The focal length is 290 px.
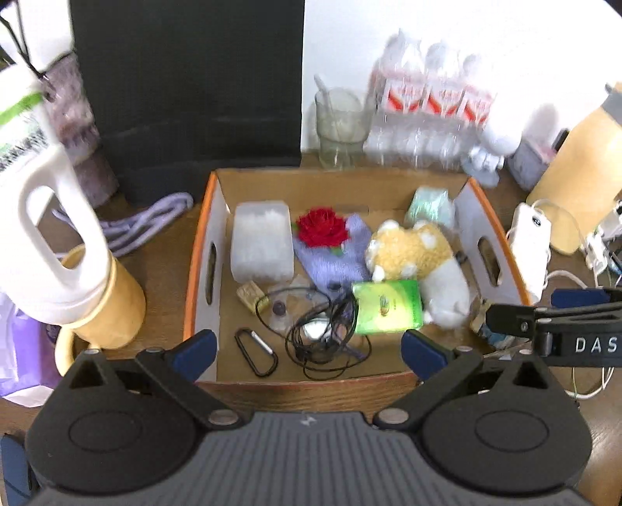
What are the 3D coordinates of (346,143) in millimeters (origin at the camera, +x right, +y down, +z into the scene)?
(53, -163, 379)

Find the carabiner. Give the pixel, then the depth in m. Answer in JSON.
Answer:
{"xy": [257, 352], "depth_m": 0.269}

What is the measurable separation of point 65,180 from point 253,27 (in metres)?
0.21

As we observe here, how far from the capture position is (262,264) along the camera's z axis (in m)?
0.28

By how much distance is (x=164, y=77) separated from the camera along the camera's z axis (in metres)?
0.23

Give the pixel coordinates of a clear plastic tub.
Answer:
[262,241]

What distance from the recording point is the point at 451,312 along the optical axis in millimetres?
258

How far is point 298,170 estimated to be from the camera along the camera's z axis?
0.32 meters

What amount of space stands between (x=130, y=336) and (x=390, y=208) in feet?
1.16

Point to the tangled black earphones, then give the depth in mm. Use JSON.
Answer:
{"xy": [323, 334], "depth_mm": 271}

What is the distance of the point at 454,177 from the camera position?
332mm

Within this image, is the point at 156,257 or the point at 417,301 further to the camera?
the point at 156,257

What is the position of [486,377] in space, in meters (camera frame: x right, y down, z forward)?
(0.058, 0.038, 0.076)

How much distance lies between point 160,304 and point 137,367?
238 mm

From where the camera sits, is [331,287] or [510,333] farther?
[331,287]

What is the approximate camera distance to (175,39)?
0.20 m

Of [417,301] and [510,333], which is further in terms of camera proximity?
[417,301]

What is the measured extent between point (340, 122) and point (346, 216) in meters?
0.13

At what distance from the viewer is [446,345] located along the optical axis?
10.97 inches

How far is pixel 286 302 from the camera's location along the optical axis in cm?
29.8
